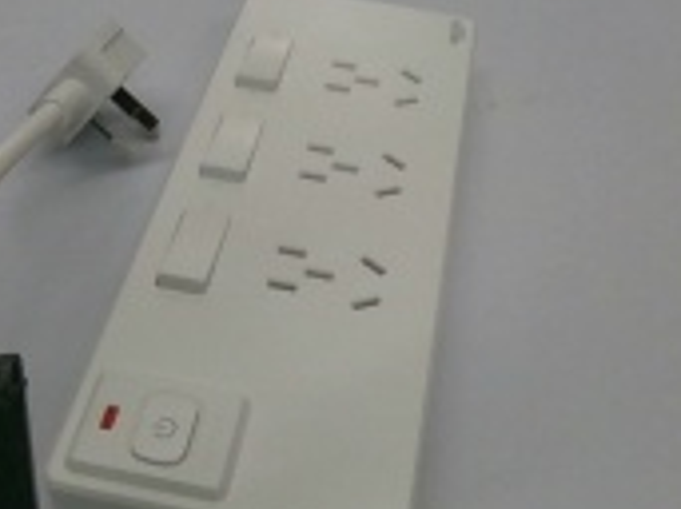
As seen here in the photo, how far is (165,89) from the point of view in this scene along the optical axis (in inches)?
12.84

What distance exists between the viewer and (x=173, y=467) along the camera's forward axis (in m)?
0.20

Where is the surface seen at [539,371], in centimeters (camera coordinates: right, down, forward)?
(5.9, 3.5, 25.7)

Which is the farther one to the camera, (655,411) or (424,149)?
(424,149)

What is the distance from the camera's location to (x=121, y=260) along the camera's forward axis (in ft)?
0.89

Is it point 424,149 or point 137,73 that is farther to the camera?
point 137,73

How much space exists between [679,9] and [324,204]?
0.22 metres

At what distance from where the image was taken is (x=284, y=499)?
0.20 m

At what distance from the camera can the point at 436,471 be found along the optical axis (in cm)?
23.1

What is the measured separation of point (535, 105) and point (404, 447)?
0.18 m

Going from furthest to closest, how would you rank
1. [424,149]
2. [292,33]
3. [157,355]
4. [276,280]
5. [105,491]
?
1. [292,33]
2. [424,149]
3. [276,280]
4. [157,355]
5. [105,491]

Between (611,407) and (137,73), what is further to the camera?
(137,73)

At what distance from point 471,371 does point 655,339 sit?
0.199 feet

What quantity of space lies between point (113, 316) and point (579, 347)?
139 millimetres

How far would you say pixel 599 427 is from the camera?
0.805 feet

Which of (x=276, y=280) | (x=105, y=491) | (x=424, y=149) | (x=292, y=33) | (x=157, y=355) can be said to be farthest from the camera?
(x=292, y=33)

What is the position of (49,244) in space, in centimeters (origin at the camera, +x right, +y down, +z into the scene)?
(-9.2, -0.3, 27.1)

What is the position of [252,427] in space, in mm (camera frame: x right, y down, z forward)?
(-21, 42, 207)

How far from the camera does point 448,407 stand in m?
0.24

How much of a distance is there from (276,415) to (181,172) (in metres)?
0.09

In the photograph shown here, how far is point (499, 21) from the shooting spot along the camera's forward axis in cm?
37.5

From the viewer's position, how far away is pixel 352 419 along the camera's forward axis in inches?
8.31

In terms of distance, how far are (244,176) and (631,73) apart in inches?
7.14
